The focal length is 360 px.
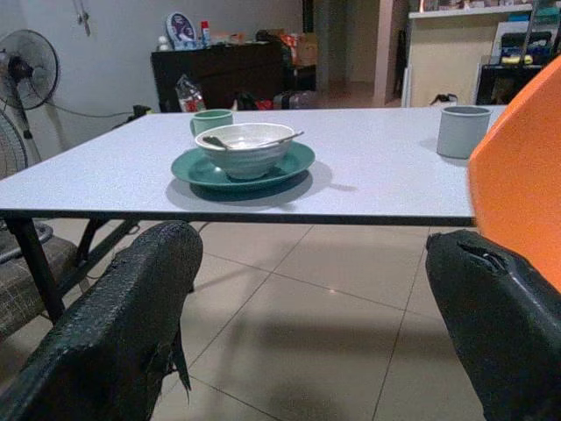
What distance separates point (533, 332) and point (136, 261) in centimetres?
7.6

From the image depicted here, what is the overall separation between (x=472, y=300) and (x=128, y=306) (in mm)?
70

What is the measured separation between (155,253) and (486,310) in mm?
70

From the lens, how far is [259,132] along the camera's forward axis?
23.80 inches

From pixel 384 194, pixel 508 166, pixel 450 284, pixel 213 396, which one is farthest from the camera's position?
pixel 213 396

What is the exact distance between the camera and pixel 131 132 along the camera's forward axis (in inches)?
34.76

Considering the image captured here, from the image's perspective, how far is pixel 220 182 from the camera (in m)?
0.535

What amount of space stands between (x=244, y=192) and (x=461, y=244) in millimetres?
451

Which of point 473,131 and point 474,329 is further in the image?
point 473,131

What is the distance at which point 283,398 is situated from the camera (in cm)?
91.7

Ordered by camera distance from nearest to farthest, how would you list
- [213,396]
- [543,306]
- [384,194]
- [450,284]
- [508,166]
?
[543,306] < [450,284] < [508,166] < [384,194] < [213,396]

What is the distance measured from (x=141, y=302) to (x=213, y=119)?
0.648 meters

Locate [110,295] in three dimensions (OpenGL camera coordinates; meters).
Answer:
(-0.031, -0.016, -0.065)

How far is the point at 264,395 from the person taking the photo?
0.931 meters

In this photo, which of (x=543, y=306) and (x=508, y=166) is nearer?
(x=543, y=306)

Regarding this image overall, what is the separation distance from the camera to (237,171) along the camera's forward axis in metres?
0.527

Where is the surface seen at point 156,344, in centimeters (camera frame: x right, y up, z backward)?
(-2.4, -2.6, -7.0)

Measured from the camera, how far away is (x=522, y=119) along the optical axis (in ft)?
0.581

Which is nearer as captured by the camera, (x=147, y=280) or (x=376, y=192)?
(x=147, y=280)

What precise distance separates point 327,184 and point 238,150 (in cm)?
13.7

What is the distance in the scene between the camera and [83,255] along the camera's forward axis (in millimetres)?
788

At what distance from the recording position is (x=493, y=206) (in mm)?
172

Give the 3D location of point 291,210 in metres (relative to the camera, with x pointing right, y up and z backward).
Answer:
(0.015, -0.002, -0.468)
